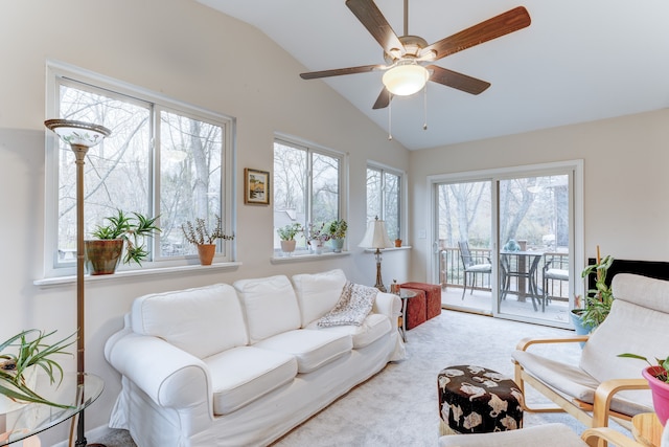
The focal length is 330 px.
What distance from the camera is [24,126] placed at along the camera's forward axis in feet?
6.04

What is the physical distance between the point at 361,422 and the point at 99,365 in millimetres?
1724

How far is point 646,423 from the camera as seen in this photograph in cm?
125

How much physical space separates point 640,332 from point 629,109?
2.80 meters

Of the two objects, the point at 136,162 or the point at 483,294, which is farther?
the point at 483,294

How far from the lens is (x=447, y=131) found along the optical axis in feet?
15.1

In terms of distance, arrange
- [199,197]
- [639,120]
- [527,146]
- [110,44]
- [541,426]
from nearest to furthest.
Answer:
1. [541,426]
2. [110,44]
3. [199,197]
4. [639,120]
5. [527,146]

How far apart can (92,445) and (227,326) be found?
37.3 inches

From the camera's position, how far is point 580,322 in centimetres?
339

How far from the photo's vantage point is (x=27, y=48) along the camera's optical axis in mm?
1850

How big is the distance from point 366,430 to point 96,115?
2743mm

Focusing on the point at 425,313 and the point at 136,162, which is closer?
the point at 136,162

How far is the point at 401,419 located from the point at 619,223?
3.45m

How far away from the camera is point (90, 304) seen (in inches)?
80.4

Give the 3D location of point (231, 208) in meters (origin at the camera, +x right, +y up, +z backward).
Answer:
(-0.93, 0.13, -2.93)

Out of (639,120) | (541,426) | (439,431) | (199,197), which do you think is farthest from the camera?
(639,120)

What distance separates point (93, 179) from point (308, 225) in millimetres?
2090

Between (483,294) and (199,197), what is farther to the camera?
(483,294)

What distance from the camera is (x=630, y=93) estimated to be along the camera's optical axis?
3352mm

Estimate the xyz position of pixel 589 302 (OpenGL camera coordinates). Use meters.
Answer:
(2.84, -0.88, -3.64)

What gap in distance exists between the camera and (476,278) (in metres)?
4.96

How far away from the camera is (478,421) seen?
1619mm

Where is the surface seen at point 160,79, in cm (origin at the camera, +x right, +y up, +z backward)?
(-129, 107, -241)
